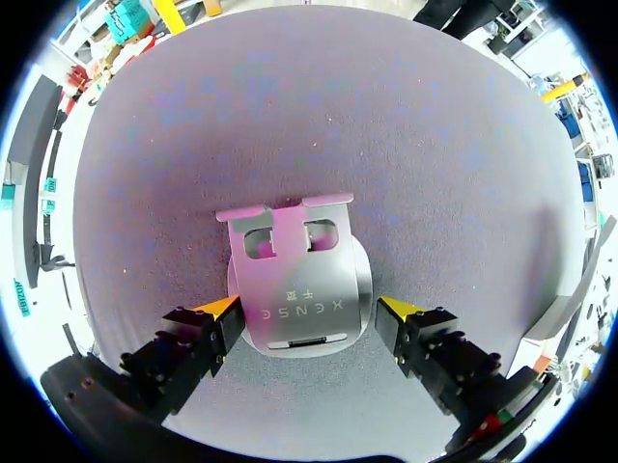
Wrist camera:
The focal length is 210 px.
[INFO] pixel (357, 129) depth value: 11.4 centimeters
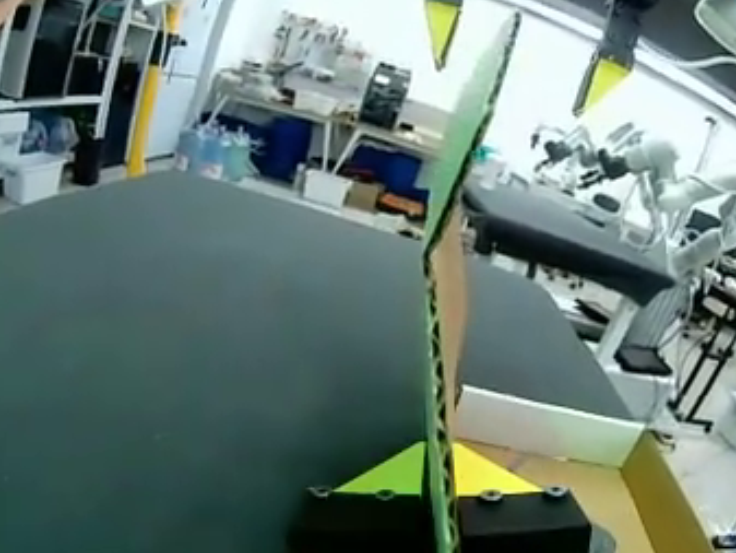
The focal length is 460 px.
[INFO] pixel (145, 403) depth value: 23.7 centimeters
